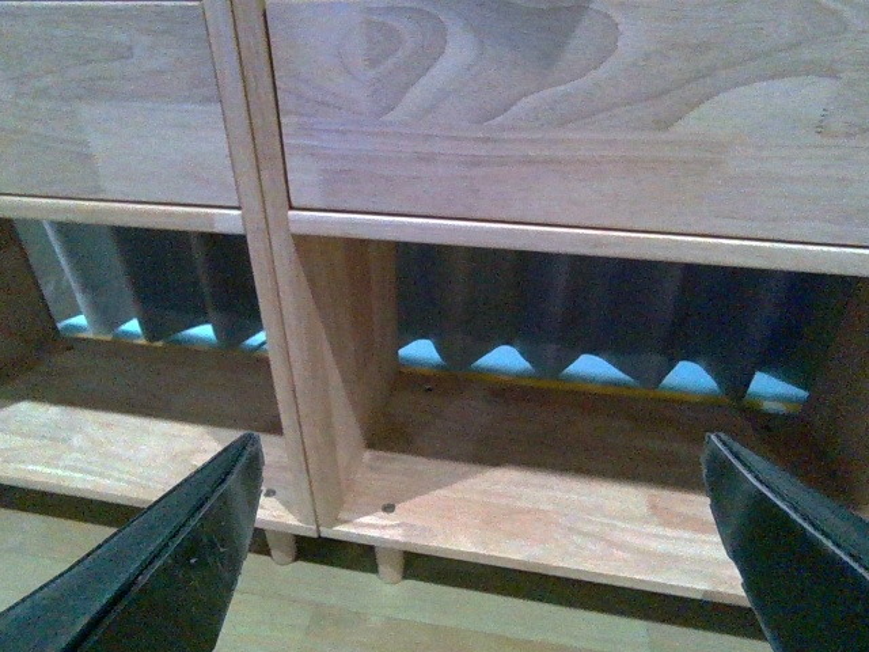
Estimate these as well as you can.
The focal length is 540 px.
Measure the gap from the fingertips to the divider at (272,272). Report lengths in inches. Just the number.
13.8
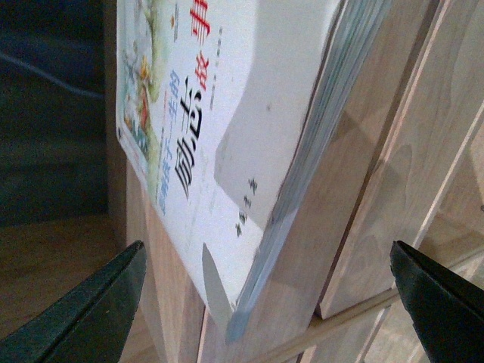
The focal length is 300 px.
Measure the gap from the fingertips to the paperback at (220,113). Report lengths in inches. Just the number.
2.1
